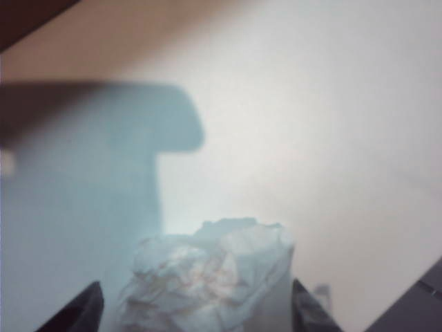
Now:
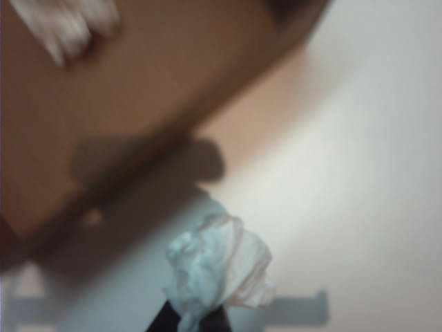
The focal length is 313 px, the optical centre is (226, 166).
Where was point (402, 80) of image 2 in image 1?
out of view
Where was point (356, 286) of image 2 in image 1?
[329, 214]
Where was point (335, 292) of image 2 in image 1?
[304, 221]
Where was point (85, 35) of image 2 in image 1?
out of view
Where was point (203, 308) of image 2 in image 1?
on the gripper
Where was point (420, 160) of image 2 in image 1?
[421, 60]
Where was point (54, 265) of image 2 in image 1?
out of view
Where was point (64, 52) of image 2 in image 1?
out of view
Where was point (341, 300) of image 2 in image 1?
[310, 231]
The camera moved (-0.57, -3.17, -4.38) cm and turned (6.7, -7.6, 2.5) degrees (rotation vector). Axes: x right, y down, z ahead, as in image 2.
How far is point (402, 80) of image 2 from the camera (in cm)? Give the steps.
Same point in image 1: out of view, so can't triangulate
Estimated depth ≈ 17.2 cm
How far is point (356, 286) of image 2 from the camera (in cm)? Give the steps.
Same point in image 1: (329, 214)
Lens distortion: small
Without the rotation = (329, 214) rotated by (-6.7, 7.6, -2.5) degrees = (384, 250)
Disparity in y = 250 - 286 = -36 px
Pixels from centre = 250 - 166 = 84 px
Depth = (focal length · move down - pixels from centre · move ahead) / disparity = (313 · (-3.17) - 84 · (-4.38)) / (-36) = (-992.21 - (-367.92)) / (-36) = -624.29 / (-36) = 17.3 cm
